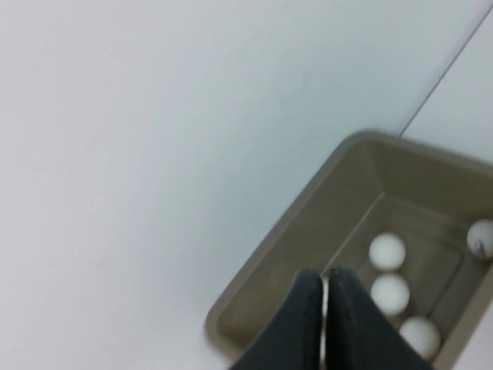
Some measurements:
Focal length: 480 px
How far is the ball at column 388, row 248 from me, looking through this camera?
~20.3 in.
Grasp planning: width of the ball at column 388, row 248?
~1.6 in.
